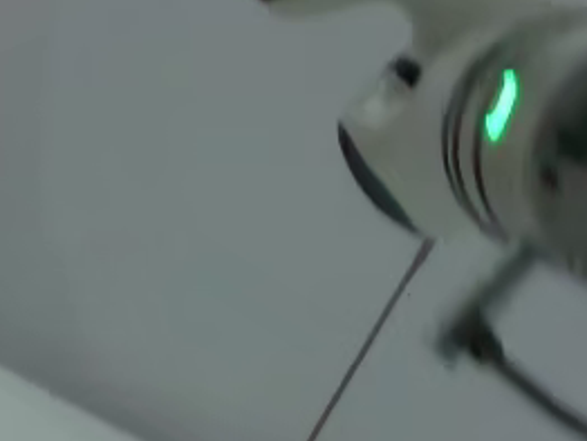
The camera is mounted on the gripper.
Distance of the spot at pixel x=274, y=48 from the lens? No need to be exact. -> Approximately 730 mm
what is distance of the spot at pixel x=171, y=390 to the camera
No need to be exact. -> Approximately 765 mm
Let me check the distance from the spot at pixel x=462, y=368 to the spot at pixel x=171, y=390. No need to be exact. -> Approximately 165 mm
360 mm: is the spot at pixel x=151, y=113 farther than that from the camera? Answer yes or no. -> Yes
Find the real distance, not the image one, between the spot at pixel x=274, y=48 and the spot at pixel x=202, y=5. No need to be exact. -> Approximately 44 mm
